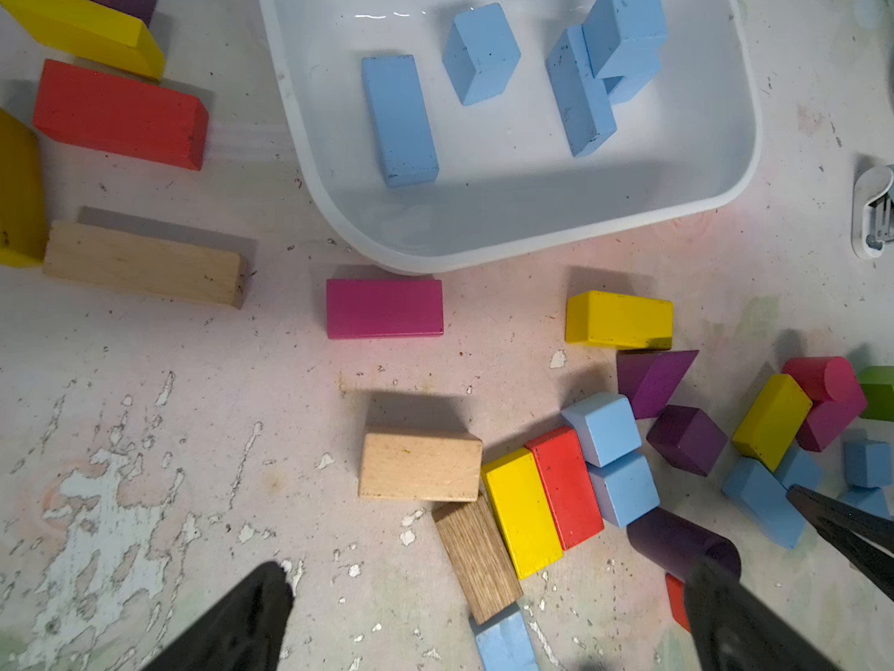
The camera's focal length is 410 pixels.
What is the forward (approach-axis) distance from the jaw tips to the white tray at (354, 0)?
(A) 5.3 cm
(B) 20.3 cm
(C) 8.2 cm
(D) 12.9 cm
B
Compared with the jaws, is the white tray on the left or the right?
(A) left
(B) right
A
How much must you move, and which ways, to put your fingers on the blue brick at (394, 94)?
(A) 4.8 cm right, 9.7 cm down, 18.7 cm forward
(B) 4.8 cm left, 9.7 cm down, 18.7 cm forward
(C) 4.8 cm left, 9.7 cm up, 18.7 cm forward
(D) 4.8 cm right, 9.7 cm up, 18.7 cm forward
C
